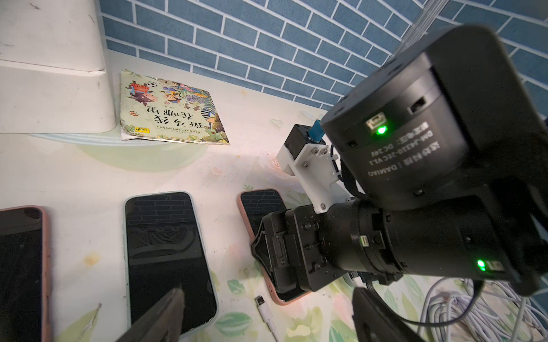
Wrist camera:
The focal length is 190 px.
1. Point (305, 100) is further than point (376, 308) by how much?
63.8 cm.
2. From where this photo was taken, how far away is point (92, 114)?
25.3 cm.
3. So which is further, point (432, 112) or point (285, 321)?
Point (285, 321).
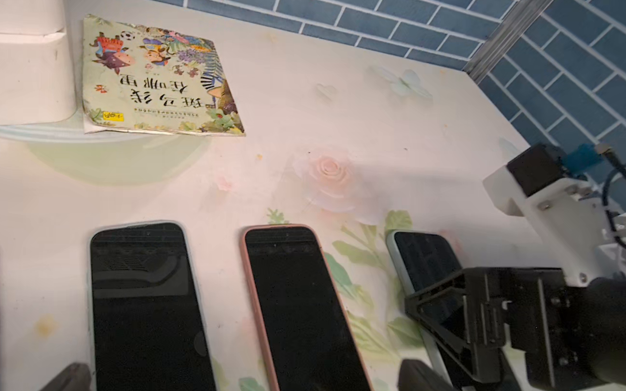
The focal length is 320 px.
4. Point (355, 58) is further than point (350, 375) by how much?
34.7 cm.
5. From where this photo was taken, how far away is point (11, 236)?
19.1 cm.
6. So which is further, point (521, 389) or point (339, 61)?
Point (339, 61).
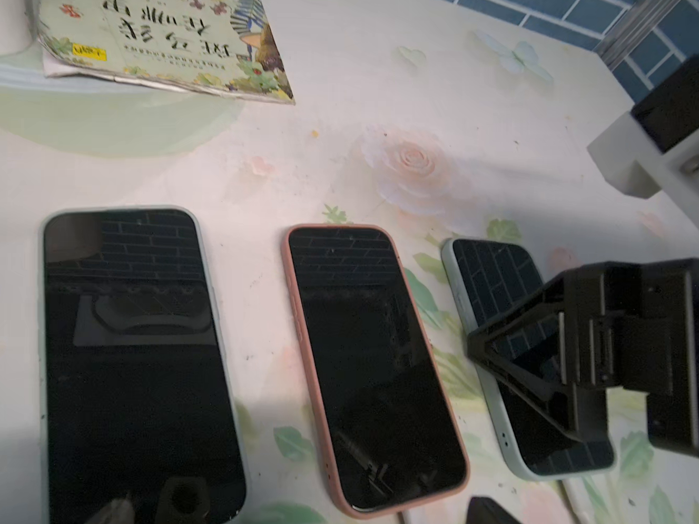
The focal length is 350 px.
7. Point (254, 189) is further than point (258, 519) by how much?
9.1 cm.
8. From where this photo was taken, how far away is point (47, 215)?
16.0 cm.
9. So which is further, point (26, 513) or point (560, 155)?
Point (560, 155).
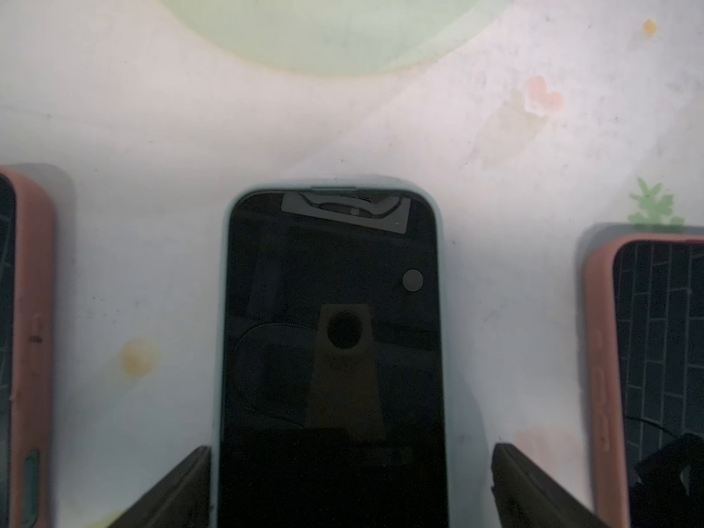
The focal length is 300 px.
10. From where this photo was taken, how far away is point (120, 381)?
9.5 cm.
